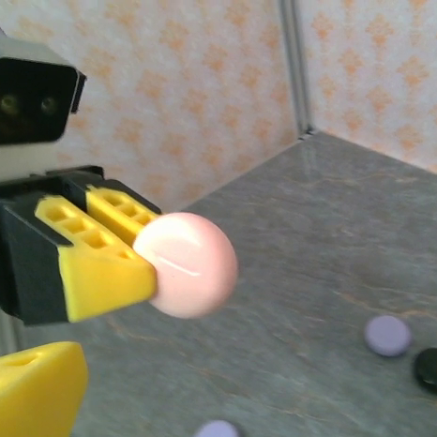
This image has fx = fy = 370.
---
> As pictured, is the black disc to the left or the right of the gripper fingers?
right
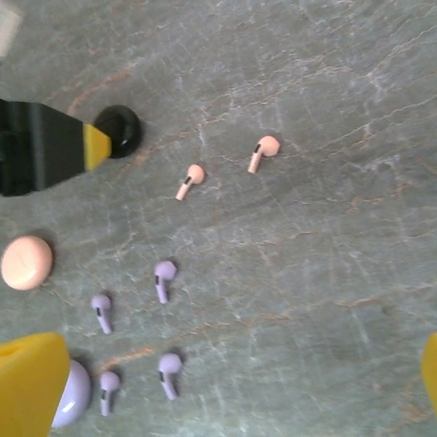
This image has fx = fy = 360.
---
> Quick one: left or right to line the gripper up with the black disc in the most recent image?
left
